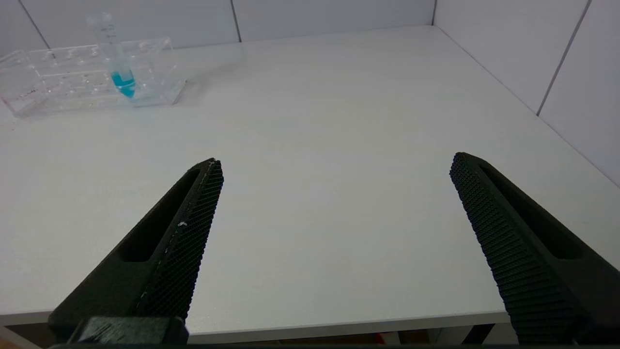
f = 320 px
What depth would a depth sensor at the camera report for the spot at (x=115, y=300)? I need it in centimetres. Around 6.4 cm.
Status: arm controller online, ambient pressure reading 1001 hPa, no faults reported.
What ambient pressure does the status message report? 1001 hPa
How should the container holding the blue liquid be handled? It should be gripped gently and kept upright so that the liquid does not spill.
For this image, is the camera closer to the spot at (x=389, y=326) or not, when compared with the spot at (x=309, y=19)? Yes.
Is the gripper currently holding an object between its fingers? No, the space between the fingers is empty.
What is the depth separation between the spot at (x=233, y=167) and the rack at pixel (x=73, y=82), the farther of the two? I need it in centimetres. Around 13.5 cm.
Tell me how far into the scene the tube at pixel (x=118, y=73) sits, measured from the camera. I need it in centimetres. Around 45.5 cm.
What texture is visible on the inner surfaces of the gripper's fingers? The inner surfaces have fine parallel ridges.
